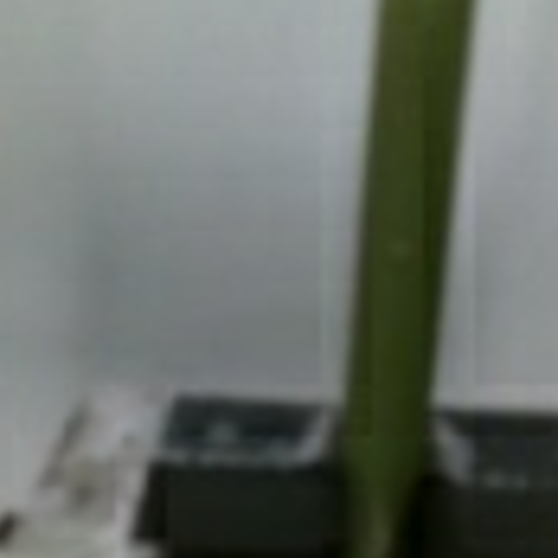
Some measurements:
Input: Tell me the distance between the surface at <343, 298> and the surface at <477, 272>. Give it in centimeters.
Output: 3.1
Input: Say the depth of the surface at <477, 272>. Give it in centimeters.
Output: 21.9
Input: Please tell me the depth of the surface at <125, 163> as seen from the camera. Give it in centimeters.
Output: 21.4
Input: Depth of the surface at <497, 157> from the viewer (centimeters)?
Output: 21.4
Input: I need to know if the surface at <343, 298> is closer than 10 cm to the camera.
Output: no
